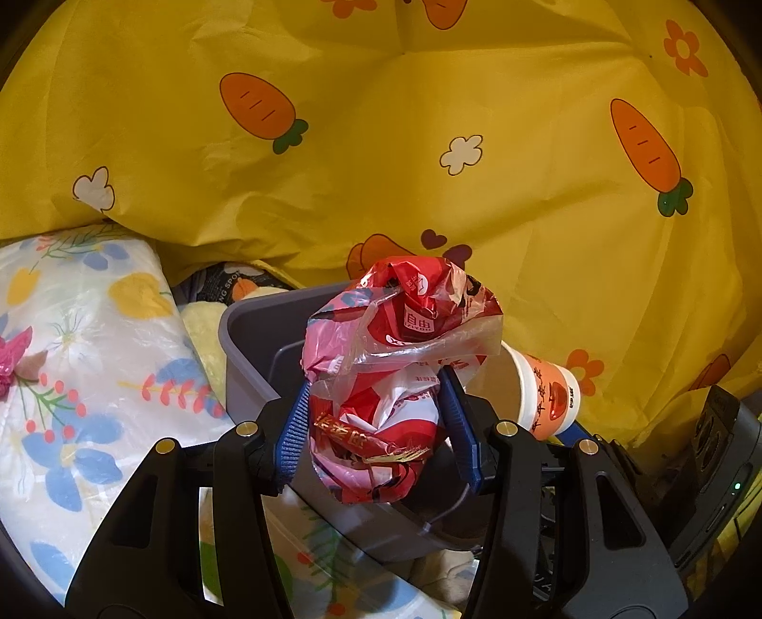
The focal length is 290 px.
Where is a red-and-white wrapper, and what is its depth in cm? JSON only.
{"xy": [376, 346], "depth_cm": 9.5}
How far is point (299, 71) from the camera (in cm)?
30.4
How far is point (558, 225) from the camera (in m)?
0.313
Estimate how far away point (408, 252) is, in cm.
42.1
